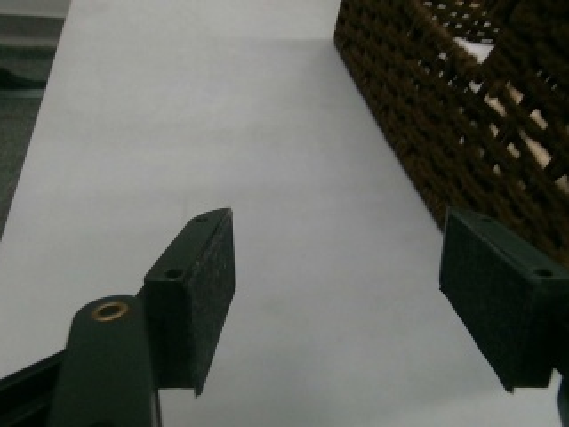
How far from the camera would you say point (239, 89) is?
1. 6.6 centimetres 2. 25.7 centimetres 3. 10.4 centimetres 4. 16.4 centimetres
2.
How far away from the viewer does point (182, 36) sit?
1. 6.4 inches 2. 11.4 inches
2.
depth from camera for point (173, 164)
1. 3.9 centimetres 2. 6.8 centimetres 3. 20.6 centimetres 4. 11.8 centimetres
3.
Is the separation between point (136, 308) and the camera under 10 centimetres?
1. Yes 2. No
1.
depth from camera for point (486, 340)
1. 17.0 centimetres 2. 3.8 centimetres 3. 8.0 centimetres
3.
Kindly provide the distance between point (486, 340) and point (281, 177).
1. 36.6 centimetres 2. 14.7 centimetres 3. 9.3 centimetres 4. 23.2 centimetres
2.
